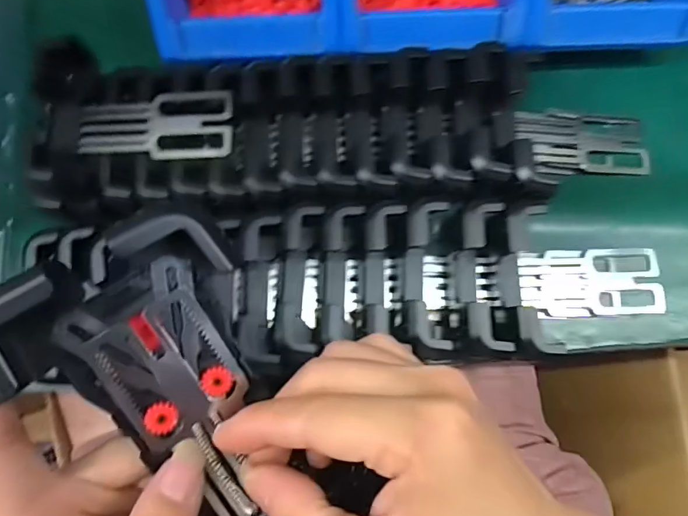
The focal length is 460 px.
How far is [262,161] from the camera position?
28.3 cm

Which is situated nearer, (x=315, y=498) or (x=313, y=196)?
(x=315, y=498)

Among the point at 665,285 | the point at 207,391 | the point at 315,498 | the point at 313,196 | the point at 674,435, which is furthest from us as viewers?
the point at 674,435

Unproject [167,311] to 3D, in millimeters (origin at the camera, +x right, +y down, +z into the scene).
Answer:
(-68, 21, 175)

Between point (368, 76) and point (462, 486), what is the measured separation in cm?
24.6

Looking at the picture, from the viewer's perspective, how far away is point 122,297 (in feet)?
0.555

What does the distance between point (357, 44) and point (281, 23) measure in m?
0.052

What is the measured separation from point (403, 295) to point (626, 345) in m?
0.153

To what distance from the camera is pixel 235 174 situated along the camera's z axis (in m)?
0.282

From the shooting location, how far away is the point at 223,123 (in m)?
0.288

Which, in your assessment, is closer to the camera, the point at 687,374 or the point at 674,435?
the point at 674,435

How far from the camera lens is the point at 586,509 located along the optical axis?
1.303 feet

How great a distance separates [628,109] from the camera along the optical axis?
13.87 inches

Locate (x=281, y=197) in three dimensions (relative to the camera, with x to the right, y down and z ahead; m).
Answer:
(-0.039, -0.037, 0.282)

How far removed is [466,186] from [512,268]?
6.1cm

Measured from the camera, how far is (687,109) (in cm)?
34.7

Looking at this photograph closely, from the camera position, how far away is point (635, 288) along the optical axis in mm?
311

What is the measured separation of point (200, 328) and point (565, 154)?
272 mm

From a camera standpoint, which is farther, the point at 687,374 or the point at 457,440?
the point at 687,374

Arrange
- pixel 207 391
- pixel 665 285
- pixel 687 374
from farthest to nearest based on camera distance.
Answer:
1. pixel 687 374
2. pixel 665 285
3. pixel 207 391

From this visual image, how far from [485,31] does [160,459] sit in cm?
30.9

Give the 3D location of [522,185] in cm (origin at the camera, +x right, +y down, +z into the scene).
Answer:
(10.8, -4.4, 28.2)

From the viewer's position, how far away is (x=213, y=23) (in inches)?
12.05
